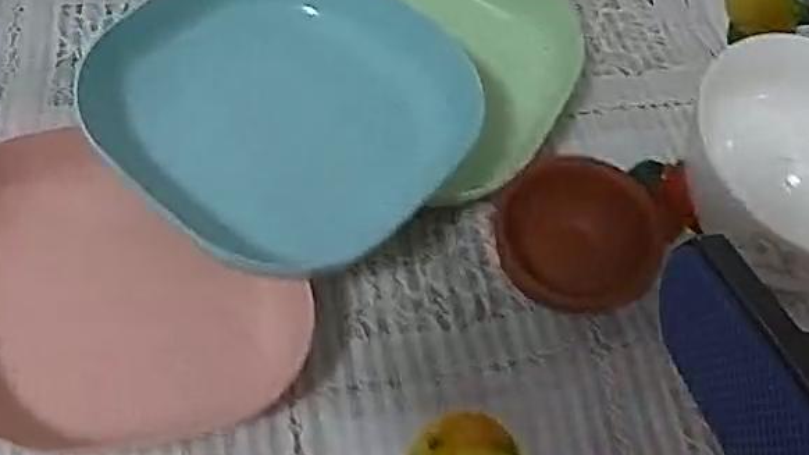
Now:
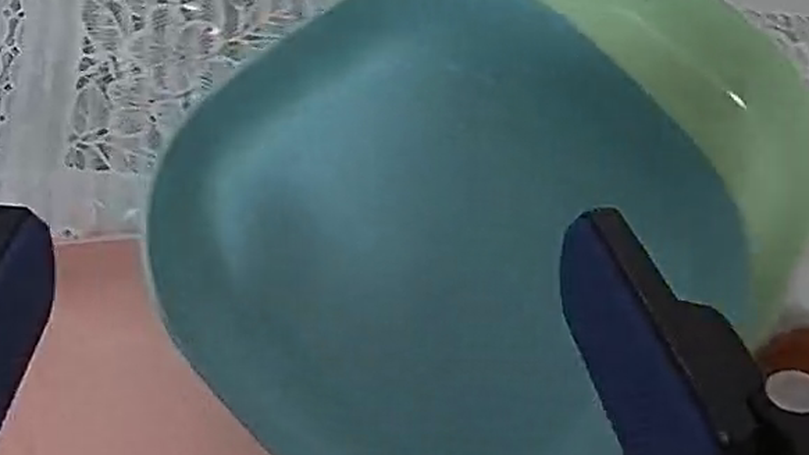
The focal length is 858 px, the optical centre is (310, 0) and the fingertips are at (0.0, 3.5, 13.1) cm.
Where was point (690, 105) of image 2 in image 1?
[463, 21]
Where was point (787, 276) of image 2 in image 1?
[560, 131]
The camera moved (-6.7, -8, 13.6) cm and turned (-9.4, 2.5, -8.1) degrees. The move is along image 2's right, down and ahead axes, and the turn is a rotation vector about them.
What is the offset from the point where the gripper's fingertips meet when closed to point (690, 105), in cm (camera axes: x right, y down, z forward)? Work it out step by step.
Match in image 1: (463, 21)
Lens distortion: too large to triangulate
Depth by eye ~ 28.4 cm
Right of the camera ~ 13.6 cm
Down from the camera ~ 3.7 cm
From the fingertips = (right, down, depth) - fingertips = (13.6, 3.7, 28.4) - (0.0, 3.5, 13.1) = (13.6, 0.2, 15.3) cm
Is that point where the fingertips would close? no
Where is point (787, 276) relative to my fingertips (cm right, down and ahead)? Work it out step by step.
Match in image 1: (560, 131)
Lens distortion: too large to triangulate
Depth by eye ~ 23.2 cm
Right of the camera ~ 15.2 cm
Down from the camera ~ 8.8 cm
From the fingertips = (right, down, depth) - fingertips = (15.2, 8.8, 23.2) - (0.0, 3.5, 13.1) = (15.2, 5.3, 10.1) cm
Is that point where the fingertips would close? no
